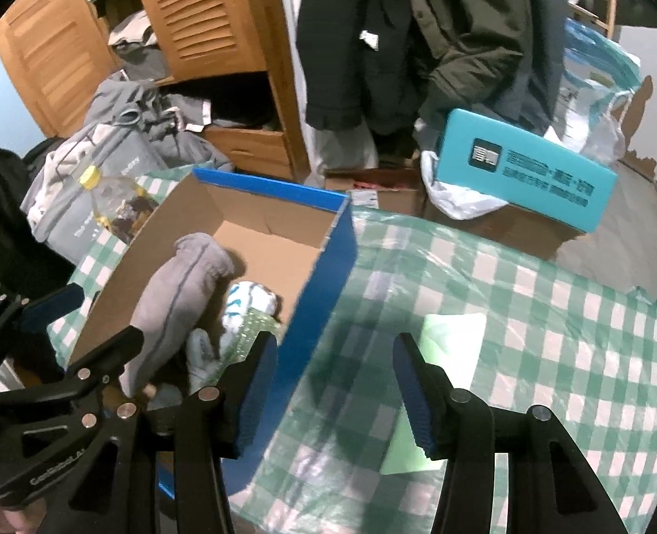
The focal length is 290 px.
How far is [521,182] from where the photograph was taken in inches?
15.47

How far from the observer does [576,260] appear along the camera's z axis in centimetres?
67.2

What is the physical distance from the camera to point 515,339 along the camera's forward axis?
11.01 inches

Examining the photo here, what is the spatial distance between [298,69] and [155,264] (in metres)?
0.509

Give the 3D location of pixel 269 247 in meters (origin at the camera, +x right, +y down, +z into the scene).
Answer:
(-0.080, -0.026, 0.382)

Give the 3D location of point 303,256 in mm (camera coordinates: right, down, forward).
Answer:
(-32, -13, 367)

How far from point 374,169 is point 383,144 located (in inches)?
4.78

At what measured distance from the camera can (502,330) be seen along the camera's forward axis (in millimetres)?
287

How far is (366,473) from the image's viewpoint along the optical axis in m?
0.226

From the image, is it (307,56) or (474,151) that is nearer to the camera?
(474,151)

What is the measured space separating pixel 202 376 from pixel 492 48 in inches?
22.51

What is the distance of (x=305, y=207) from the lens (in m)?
0.298

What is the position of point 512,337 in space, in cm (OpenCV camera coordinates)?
(21.6, 8.3, 28.1)

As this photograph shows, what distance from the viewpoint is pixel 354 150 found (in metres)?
0.768

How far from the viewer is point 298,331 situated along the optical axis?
231 millimetres

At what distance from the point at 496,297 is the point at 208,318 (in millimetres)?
356

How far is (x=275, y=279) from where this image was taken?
356 mm

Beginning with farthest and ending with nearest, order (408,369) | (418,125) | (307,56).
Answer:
(418,125) → (307,56) → (408,369)

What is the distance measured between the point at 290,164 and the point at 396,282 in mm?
662

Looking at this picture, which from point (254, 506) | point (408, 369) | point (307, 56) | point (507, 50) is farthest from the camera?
point (307, 56)

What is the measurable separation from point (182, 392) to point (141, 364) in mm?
64

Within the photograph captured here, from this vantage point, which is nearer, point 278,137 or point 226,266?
point 226,266

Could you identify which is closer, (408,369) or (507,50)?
(408,369)
